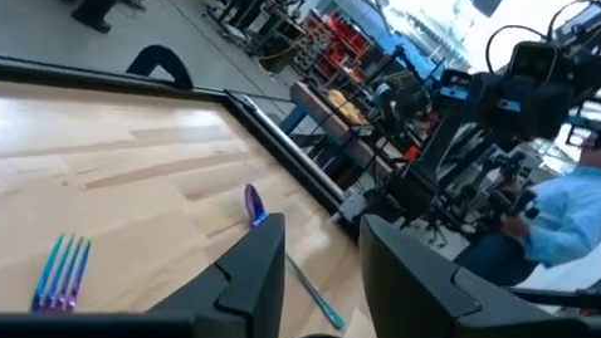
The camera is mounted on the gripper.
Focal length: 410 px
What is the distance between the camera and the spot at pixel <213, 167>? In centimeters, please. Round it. 56 cm
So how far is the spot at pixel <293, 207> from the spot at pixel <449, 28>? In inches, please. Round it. 170 in
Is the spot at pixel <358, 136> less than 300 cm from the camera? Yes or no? Yes
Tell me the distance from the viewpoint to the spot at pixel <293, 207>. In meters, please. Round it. 0.66 m
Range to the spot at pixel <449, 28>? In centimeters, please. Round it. 434 cm
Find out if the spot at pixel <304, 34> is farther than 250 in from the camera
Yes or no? No
